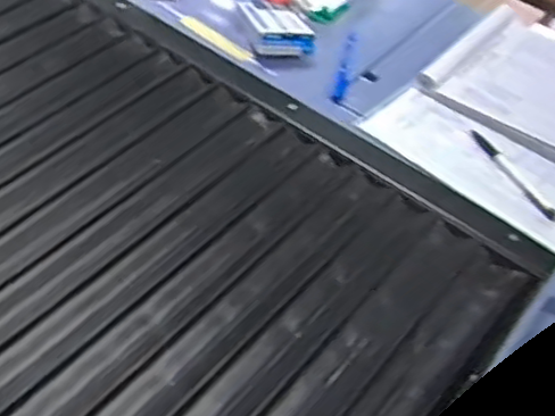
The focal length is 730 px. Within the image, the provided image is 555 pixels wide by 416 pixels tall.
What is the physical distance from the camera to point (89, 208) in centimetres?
72.6

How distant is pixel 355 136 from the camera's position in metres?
0.81

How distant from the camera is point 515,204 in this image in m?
0.76

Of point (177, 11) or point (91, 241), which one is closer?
point (91, 241)

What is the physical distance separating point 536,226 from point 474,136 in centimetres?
13.8

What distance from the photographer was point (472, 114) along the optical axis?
84.8 cm

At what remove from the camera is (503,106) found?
857 millimetres

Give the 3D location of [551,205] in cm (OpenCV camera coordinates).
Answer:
(28.2, -0.3, 76.3)

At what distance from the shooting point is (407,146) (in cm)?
80.1

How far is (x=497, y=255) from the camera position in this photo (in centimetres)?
72.6

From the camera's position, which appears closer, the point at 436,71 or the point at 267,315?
the point at 267,315

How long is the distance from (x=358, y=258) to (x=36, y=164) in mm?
336

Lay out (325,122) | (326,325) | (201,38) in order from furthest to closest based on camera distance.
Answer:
(201,38)
(325,122)
(326,325)

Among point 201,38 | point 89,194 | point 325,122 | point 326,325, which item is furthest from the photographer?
point 201,38

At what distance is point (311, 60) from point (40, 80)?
31.8 cm

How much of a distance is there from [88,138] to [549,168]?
0.50 metres

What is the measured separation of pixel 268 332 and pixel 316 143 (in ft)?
0.80

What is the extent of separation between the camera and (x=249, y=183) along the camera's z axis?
76.7 cm

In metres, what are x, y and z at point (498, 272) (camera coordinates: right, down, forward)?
(0.215, 0.063, 0.718)

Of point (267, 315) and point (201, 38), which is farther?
point (201, 38)

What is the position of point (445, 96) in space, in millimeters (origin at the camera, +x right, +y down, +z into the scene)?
(198, -132, 867)

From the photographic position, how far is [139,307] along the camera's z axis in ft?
2.12

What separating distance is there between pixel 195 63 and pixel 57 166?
0.23 m
